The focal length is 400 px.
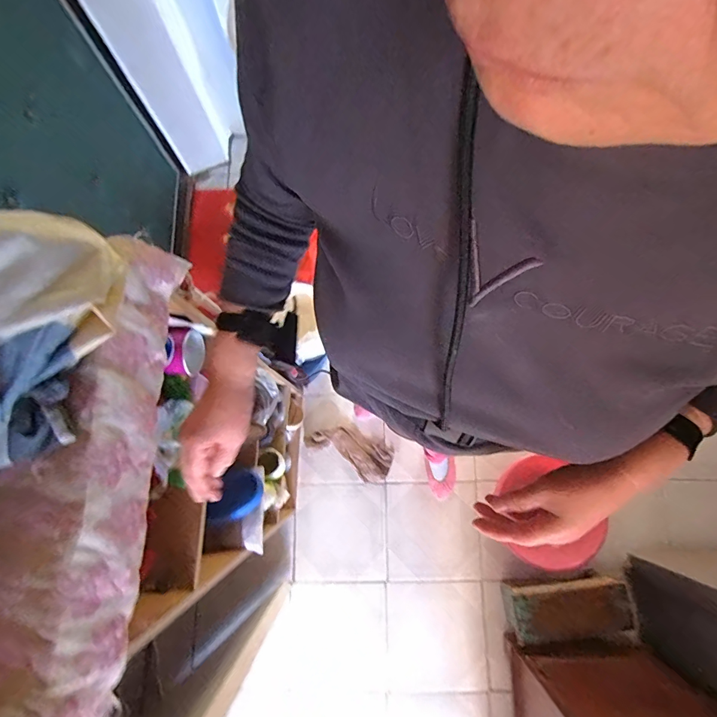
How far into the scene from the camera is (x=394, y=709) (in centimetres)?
118.9

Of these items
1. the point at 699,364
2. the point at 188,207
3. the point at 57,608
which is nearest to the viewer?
the point at 699,364

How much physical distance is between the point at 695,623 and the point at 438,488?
701mm

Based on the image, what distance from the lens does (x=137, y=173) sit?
4.583ft

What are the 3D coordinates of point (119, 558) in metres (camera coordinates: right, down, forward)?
(-0.220, 0.184, 0.370)

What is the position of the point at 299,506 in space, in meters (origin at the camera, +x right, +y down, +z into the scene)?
(-0.190, 0.475, 1.295)

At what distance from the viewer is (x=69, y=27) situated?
1020 millimetres

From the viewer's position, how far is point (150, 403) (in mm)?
416

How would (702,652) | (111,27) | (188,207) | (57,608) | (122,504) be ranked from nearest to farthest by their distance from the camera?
(57,608), (122,504), (702,652), (111,27), (188,207)

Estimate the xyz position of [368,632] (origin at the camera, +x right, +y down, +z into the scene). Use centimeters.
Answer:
(3.2, 84.4, 124.1)

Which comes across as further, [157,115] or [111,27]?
[157,115]

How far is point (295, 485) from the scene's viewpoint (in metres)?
1.310

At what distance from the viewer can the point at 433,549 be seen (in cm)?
129.2

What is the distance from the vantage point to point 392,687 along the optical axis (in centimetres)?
120.7

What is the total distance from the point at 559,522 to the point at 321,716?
1269 mm

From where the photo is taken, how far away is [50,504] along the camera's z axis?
34.2 cm

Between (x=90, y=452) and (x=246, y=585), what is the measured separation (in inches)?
40.90

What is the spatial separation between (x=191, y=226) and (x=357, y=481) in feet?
3.682

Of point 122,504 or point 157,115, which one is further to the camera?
point 157,115

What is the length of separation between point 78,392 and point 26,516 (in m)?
0.109

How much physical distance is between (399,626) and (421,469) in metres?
0.475

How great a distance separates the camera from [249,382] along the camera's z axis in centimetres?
46.0

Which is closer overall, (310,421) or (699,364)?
(699,364)
